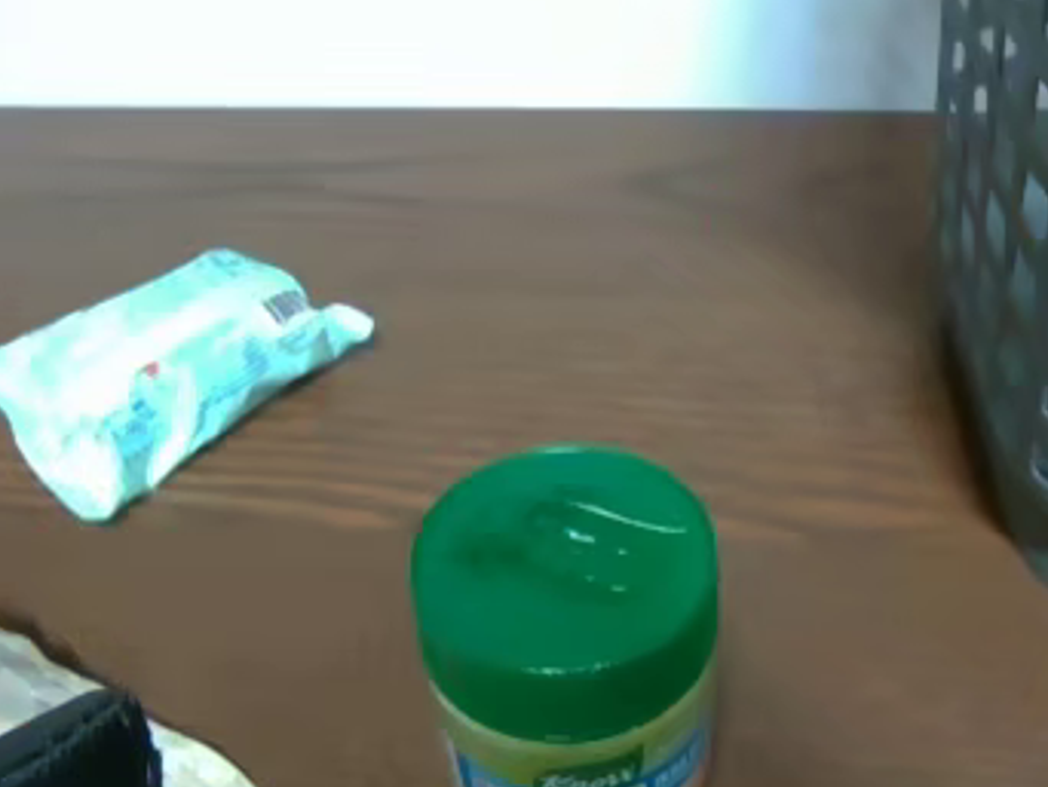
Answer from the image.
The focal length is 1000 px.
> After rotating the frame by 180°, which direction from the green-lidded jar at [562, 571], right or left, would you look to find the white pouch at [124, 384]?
Right.
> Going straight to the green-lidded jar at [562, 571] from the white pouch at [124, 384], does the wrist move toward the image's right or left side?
Right.
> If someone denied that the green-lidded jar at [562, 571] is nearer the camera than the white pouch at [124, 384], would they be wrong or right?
Wrong.
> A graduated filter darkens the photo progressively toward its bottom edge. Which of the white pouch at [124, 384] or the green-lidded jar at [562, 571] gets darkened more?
The green-lidded jar.
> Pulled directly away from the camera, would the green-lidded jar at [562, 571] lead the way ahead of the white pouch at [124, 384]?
No.
